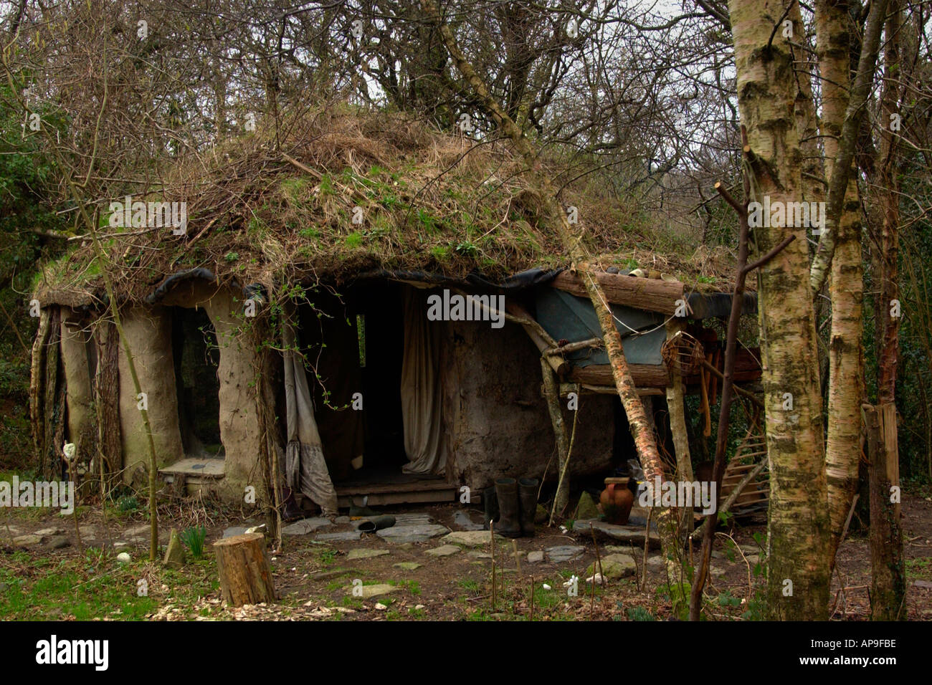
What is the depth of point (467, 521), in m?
8.906
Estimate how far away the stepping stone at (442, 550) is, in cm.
774.6
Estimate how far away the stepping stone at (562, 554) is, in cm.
759.4
